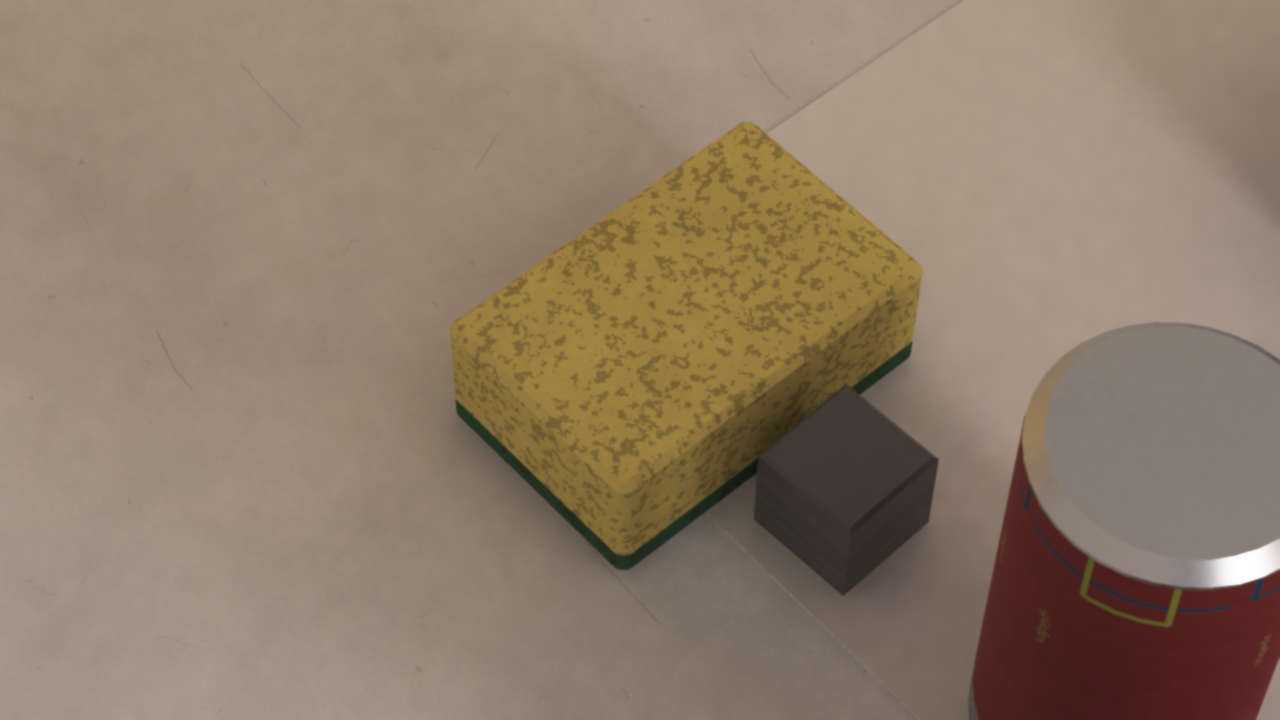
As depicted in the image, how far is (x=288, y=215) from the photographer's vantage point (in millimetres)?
788

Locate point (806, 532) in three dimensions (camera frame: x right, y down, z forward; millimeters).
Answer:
(41, 42, 712)

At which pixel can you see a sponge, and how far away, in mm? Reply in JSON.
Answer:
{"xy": [682, 341], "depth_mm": 716}

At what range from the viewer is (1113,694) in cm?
62.3

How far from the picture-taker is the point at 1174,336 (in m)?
0.61

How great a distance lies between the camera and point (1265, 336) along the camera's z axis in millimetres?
765

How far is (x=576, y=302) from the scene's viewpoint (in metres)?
0.72

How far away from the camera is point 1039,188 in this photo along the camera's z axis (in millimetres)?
794

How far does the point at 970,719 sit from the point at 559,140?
210 millimetres

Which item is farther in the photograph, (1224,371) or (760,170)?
(760,170)

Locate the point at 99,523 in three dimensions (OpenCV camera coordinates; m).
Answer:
(-0.136, 0.041, 0.730)

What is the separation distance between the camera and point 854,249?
2.405 ft

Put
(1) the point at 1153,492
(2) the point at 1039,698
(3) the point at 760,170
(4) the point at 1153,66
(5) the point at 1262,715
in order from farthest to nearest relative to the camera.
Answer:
(4) the point at 1153,66 > (3) the point at 760,170 > (5) the point at 1262,715 > (2) the point at 1039,698 > (1) the point at 1153,492

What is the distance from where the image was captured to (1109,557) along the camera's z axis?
0.59 m

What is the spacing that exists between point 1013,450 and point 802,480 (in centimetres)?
7.1

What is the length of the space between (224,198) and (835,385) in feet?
0.58

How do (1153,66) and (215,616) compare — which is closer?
(215,616)

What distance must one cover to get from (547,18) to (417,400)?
0.14 metres
